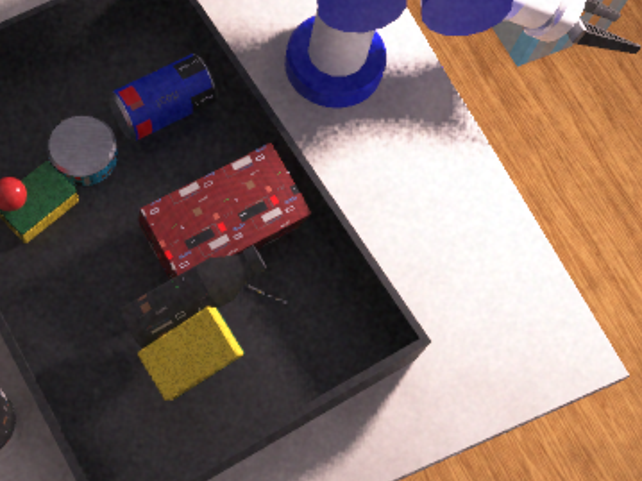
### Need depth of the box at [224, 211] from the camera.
Approximately 101.4cm.

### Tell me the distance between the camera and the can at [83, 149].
Approximately 105.7cm.

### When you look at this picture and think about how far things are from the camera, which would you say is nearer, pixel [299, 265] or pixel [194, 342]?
Pixel [194, 342].

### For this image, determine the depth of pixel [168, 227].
Approximately 99.4cm.

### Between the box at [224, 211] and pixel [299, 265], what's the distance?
Approximately 12.1cm.

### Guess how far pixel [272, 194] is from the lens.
Approximately 103.3cm.

